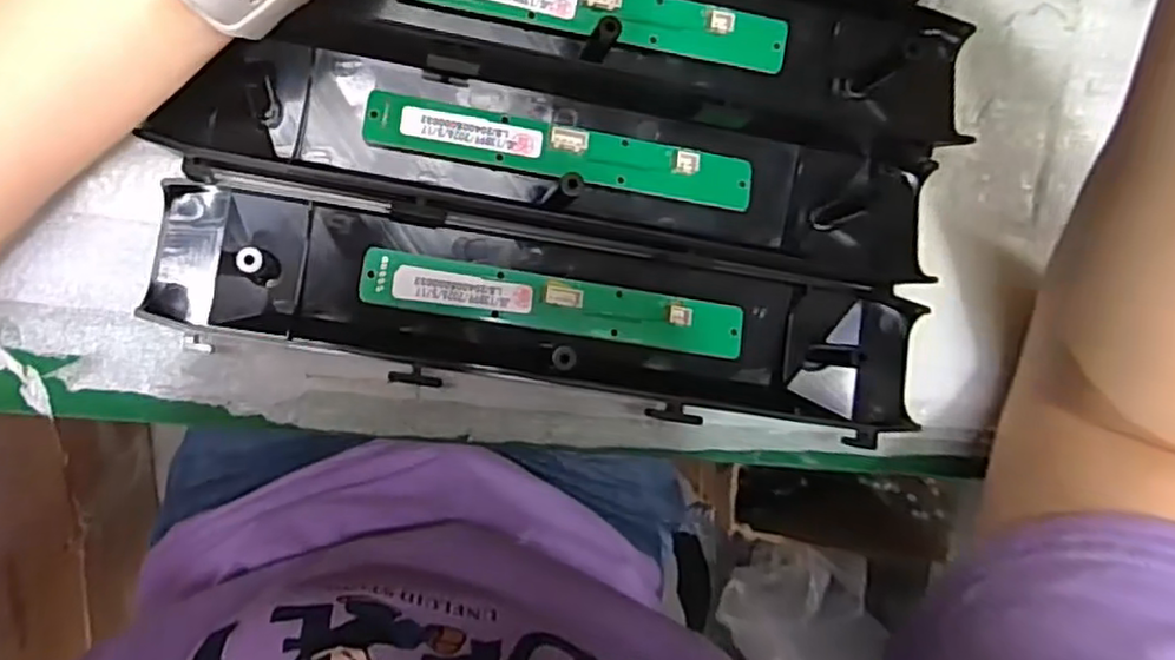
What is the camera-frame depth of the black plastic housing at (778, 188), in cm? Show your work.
Opposite edges: (182, 93), (916, 233)
Physical size across the view: about 26.4 cm
Size in pixels = sqrt((916 - 182)^2 + (233 - 93)^2) = 747 px
Focal length: about 780 px
Distance from the camera = focal length * physical size / size in pixels = 780 * 26.4 / 747 = 27.6 cm
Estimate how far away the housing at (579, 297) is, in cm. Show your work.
Opposite edges: (155, 257), (904, 382)
Physical size across the view: about 27.6 cm
Size in pixels = sqrt((904 - 155)^2 + (382 - 257)^2) = 759 px
Distance from the camera = focal length * physical size / size in pixels = 780 * 27.6 / 759 = 28.4 cm
